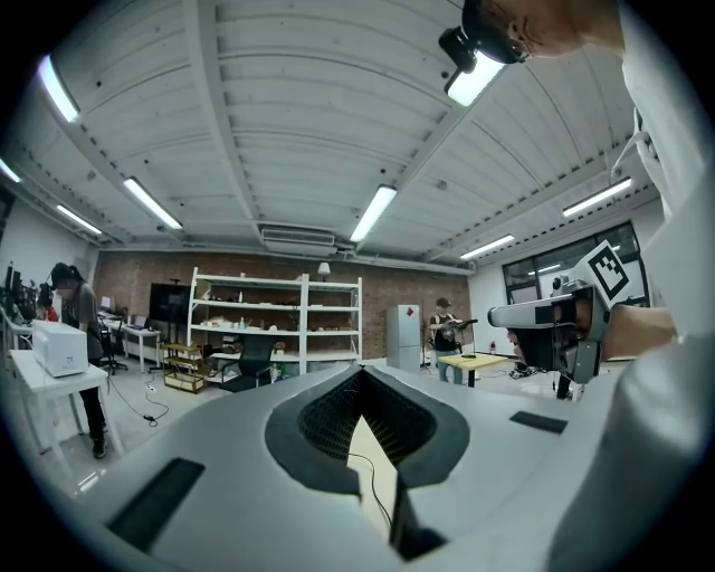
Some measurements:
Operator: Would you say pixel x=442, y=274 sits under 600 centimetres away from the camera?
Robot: yes
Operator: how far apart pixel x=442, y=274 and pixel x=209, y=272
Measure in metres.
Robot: 5.686 metres or so.
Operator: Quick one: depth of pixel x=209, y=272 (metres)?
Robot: I'd estimate 2.660 metres.
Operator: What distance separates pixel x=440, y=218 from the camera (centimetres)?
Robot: Close to 258.1 centimetres.
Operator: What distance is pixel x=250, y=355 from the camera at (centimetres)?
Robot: That's 183.6 centimetres.
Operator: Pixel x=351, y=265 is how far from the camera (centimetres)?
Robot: 369.9 centimetres.
